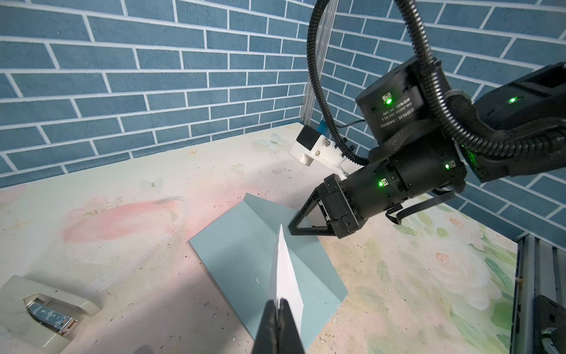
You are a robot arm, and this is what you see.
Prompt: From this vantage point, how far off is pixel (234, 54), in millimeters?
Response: 538 mm

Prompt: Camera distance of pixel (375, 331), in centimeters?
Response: 27.6 cm

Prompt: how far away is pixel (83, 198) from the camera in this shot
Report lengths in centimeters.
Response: 37.5 cm

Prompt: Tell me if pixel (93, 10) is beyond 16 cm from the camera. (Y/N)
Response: Y

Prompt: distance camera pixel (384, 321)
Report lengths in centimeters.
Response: 28.7 cm

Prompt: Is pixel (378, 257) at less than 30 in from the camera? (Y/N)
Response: Y

